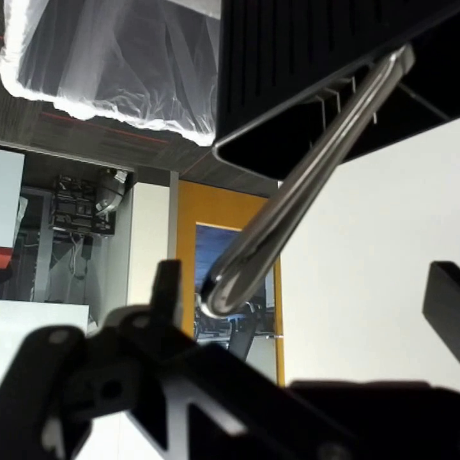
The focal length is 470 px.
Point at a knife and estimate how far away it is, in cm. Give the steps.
Pixel: (300, 194)
Edges: (209, 315), (391, 52)
Span in the image = sqrt((391 - 209)^2 + (315 - 52)^2) = 320 px
Actual span: about 11.1 cm
Depth = focal length * actual span / span in the image = 470 * 11.1 / 320 = 16.3 cm
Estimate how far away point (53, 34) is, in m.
0.69
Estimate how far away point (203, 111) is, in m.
0.78
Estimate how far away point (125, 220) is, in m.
2.74
